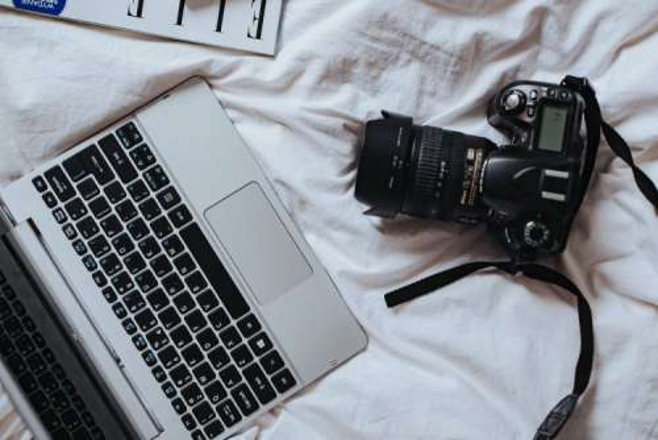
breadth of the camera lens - 72 mm
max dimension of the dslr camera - 177 mm
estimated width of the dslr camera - 125 mm
